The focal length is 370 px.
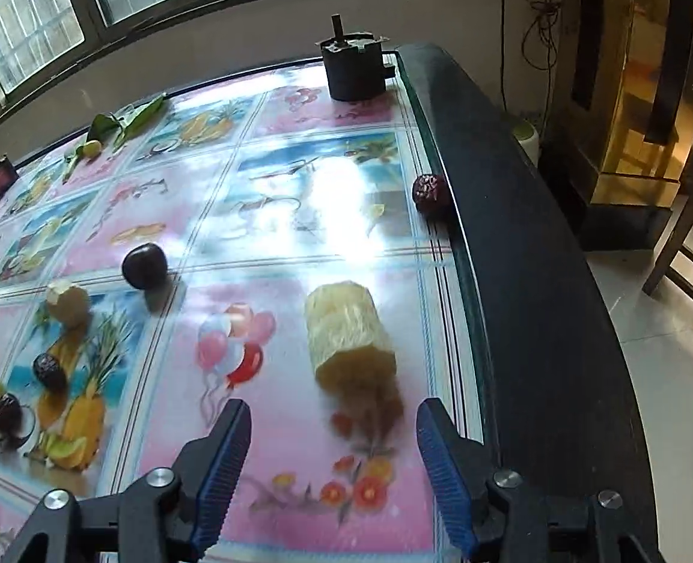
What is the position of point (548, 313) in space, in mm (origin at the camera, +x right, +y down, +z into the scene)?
(90, 12, 147)

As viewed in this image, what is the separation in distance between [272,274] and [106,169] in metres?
0.306

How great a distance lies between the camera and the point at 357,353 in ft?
0.415

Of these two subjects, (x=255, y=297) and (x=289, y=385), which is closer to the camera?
(x=289, y=385)

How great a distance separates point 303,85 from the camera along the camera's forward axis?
1.267ft

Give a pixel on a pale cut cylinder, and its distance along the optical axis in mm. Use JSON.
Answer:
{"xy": [350, 334], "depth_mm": 131}

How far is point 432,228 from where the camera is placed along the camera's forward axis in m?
0.201

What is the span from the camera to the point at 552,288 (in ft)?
0.511

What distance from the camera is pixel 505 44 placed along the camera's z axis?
3.211 feet

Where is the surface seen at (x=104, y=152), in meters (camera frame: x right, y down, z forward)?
(-0.310, -0.175, 0.385)

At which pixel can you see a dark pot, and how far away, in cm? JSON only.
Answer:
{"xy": [353, 68], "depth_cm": 31.2}

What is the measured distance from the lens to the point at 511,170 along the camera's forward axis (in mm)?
219

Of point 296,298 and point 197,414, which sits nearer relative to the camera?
point 197,414

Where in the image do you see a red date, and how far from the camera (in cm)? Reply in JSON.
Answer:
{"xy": [428, 193], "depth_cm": 19.8}

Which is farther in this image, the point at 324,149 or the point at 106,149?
the point at 106,149

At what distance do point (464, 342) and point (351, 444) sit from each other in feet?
0.211

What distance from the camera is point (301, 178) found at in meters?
0.251

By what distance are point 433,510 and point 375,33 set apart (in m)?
1.240

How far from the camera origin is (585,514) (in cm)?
6.0

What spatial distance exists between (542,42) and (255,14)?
3.076ft
